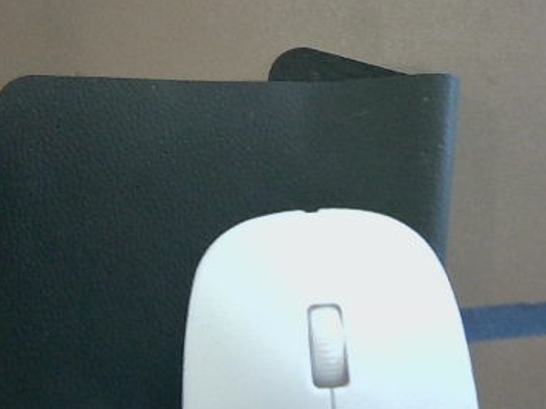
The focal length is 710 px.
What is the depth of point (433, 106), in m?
0.22
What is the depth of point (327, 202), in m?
0.22
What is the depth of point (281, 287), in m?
0.15
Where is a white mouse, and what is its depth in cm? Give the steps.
Pixel: (287, 334)
Opposite edges: (184, 350), (467, 350)
Size in the image = 467 - 184 = 283 px
Actual size ≈ 5.8 cm
Distance from the camera = focal length * actual size / size in the image = 710 * 5.8 / 283 = 14.6 cm
